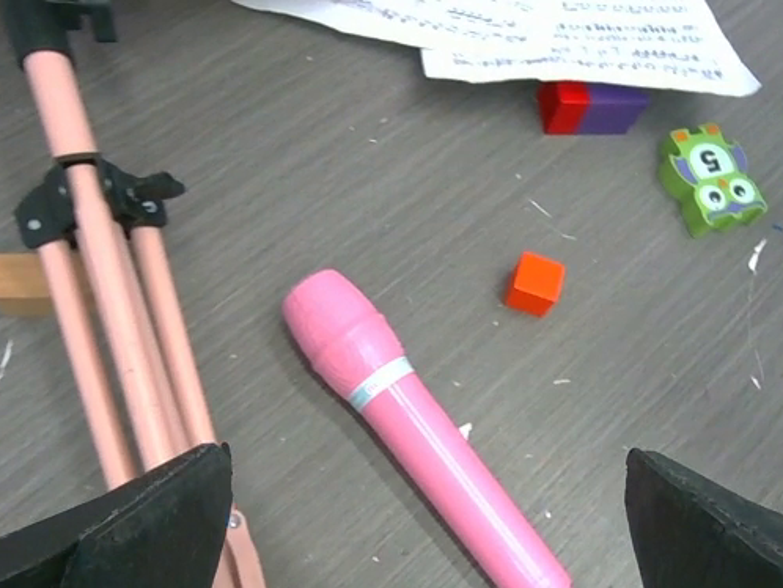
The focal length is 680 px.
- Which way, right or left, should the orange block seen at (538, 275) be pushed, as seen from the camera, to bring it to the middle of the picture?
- left
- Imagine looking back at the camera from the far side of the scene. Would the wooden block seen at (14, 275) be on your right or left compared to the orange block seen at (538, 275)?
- right
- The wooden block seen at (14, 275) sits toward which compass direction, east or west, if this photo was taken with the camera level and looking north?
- west
